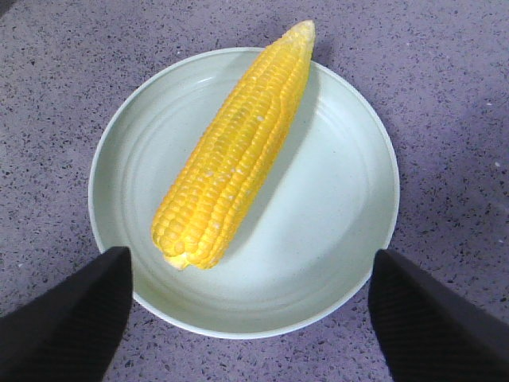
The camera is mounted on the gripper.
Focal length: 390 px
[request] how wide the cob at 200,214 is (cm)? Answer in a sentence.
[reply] To fit around the cob at 200,214, the fingers should spread 4.4 cm.
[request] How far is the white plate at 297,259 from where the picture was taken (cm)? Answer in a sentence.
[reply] The camera sees the white plate at 297,259 at a depth of 25.2 cm.
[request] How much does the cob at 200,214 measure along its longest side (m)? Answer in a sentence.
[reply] In the real world, the longest dimension of the cob at 200,214 is about 0.185 m.
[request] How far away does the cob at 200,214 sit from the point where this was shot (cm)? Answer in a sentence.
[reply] The cob at 200,214 lies at roughly 21.5 cm from the camera.
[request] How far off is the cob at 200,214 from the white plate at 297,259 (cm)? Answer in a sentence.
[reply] The Euclidean distance from the white plate at 297,259 to the cob at 200,214 measures 7.5 cm.
